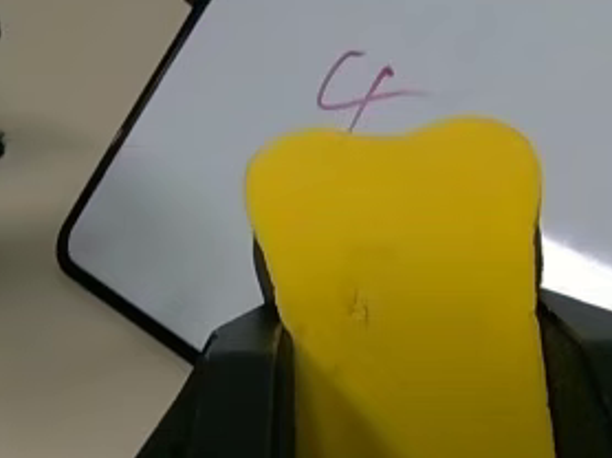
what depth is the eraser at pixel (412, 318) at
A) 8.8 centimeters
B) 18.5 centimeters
A) 8.8 centimeters
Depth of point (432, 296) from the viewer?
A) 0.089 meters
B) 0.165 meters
A) 0.089 meters
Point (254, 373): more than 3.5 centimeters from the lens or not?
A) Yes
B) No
A) Yes
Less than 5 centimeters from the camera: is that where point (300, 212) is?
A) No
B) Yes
A) No
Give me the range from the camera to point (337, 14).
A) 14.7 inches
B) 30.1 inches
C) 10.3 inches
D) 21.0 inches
C) 10.3 inches
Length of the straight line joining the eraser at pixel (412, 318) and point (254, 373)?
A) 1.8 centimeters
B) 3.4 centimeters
A) 1.8 centimeters
